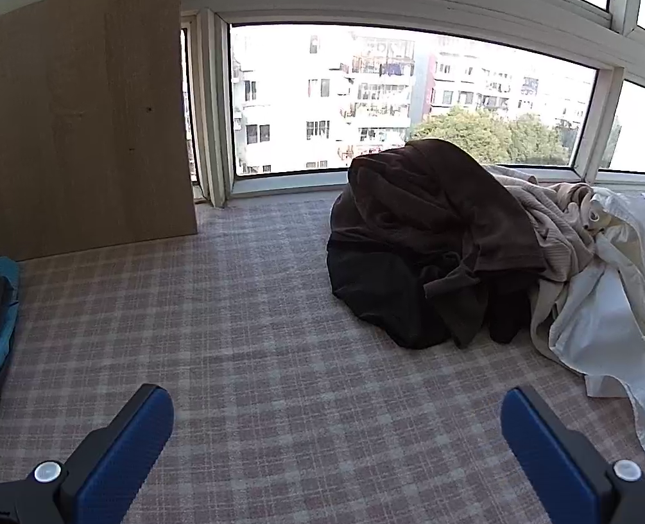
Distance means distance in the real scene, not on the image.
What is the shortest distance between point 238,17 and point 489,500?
0.704m

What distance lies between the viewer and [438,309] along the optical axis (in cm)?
45.2

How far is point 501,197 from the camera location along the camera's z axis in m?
0.481

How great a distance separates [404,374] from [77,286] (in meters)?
0.489

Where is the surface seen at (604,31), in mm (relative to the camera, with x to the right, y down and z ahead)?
(608, -511, 585)

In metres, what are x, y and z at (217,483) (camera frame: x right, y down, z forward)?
(-0.098, 0.203, 0.313)

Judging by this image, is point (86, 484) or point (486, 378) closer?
point (86, 484)

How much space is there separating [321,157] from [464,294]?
438mm

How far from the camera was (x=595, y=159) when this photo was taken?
837 millimetres

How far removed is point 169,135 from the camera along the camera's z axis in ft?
1.828

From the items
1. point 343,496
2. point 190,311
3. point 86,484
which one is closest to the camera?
point 86,484

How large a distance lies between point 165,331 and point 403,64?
613mm

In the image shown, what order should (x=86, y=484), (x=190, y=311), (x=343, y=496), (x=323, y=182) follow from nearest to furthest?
1. (x=86, y=484)
2. (x=343, y=496)
3. (x=190, y=311)
4. (x=323, y=182)

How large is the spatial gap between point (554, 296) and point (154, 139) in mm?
610

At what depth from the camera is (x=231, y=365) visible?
1.389 feet

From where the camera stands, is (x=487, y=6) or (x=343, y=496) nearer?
(x=343, y=496)

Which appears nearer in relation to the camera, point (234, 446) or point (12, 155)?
point (234, 446)

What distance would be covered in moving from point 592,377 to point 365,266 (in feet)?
1.094

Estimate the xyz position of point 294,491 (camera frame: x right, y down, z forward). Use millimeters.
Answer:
(-26, 205, 310)

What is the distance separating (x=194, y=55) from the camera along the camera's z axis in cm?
54.4

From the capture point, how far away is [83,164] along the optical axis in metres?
0.548

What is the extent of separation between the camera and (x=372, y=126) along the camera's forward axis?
2.451 feet

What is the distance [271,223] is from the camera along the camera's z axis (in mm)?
655
